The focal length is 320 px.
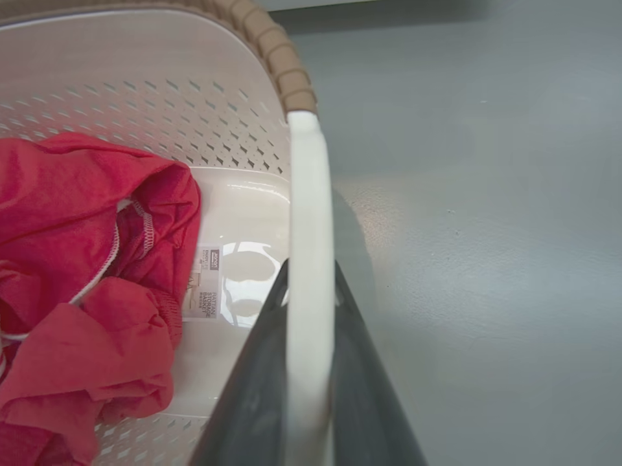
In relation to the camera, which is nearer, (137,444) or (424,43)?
(137,444)

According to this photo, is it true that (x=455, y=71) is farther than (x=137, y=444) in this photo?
Yes

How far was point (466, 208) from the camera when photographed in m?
0.246

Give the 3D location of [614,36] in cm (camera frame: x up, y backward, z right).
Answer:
(16.2, -25.1, 24.9)

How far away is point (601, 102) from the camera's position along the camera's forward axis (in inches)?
9.75

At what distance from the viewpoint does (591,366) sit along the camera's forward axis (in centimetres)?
20.4

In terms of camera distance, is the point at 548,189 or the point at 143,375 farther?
the point at 548,189

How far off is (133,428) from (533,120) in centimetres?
37.3

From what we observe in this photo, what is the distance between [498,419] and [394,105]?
0.258 metres

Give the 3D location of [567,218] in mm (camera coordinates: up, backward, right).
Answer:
(12, -233, 195)

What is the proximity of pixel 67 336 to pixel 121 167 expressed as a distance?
109 mm

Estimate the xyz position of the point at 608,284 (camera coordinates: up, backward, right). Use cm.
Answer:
(-3.7, -21.5, 21.6)

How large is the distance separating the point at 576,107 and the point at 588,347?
19.0 centimetres

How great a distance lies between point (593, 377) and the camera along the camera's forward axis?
20.1cm

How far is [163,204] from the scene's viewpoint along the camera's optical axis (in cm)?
23.2

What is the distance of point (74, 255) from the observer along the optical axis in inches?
7.62

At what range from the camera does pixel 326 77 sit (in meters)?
0.296

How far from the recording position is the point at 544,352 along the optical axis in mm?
212

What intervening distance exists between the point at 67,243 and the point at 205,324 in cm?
9.8

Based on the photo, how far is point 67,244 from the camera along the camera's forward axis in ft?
0.634

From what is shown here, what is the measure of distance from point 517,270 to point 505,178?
7.3cm
